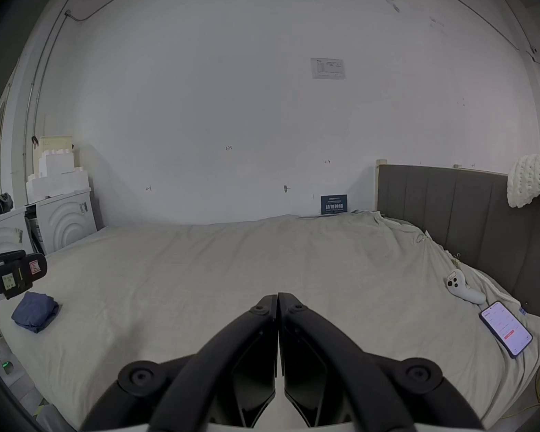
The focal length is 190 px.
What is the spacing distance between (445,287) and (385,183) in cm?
73.9

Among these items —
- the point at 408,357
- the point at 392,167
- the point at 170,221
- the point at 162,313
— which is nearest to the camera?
the point at 408,357

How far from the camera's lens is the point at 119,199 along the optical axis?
4.189 ft

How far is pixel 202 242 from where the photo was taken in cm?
87.4

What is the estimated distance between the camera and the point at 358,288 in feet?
1.474

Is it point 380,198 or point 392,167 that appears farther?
point 380,198

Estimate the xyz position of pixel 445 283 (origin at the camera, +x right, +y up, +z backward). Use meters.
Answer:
(0.469, -0.187, -0.362)

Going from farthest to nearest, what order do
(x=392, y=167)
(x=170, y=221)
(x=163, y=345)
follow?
1. (x=170, y=221)
2. (x=392, y=167)
3. (x=163, y=345)

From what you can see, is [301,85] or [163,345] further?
[301,85]

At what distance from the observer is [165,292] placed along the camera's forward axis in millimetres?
493

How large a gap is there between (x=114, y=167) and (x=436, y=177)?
6.559ft

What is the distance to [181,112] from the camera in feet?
3.609

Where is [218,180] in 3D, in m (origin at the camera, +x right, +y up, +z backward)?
(-0.333, 0.227, -1.209)

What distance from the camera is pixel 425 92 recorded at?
0.953 metres

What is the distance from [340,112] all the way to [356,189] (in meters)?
0.506

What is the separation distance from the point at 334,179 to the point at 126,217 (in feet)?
5.217

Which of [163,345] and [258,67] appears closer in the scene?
[163,345]

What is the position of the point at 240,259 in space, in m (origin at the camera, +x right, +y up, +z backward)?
(-0.106, -0.156, -0.687)

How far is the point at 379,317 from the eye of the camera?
13.51 inches

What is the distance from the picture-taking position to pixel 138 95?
1056mm

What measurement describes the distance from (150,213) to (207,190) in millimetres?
504

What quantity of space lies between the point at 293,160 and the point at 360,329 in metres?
1.013

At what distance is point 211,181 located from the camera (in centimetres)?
121.3
